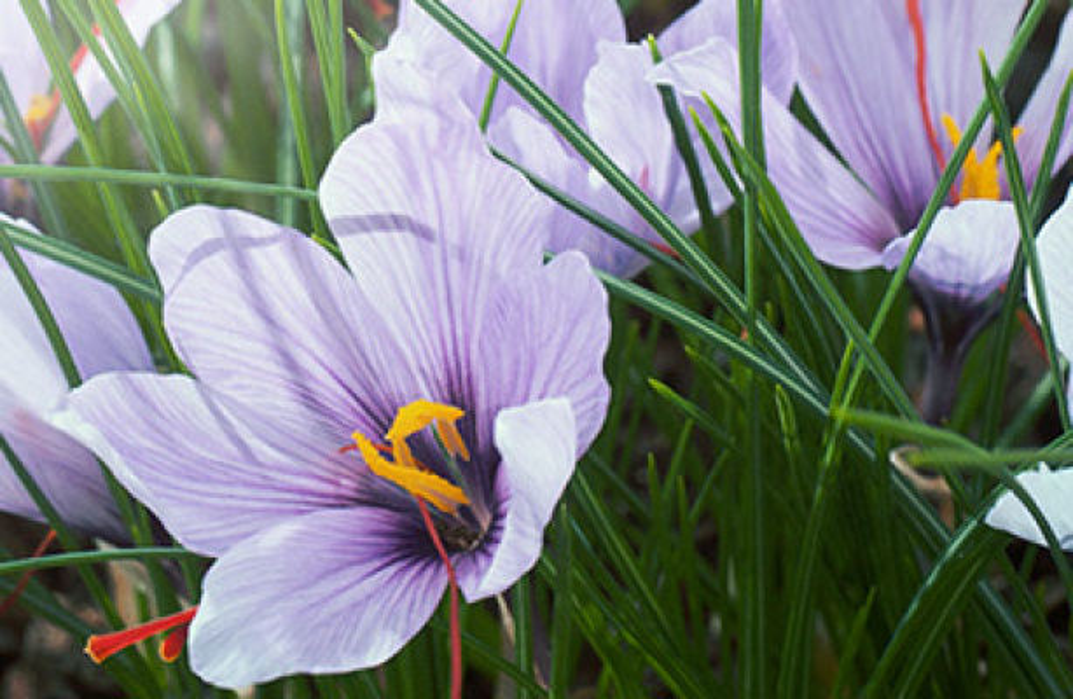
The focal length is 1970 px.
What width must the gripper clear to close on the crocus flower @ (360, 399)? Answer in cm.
It's about 6 cm across.

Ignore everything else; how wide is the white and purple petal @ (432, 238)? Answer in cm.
I'd estimate 2 cm.

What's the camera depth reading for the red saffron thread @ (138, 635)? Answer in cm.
Close to 21 cm.

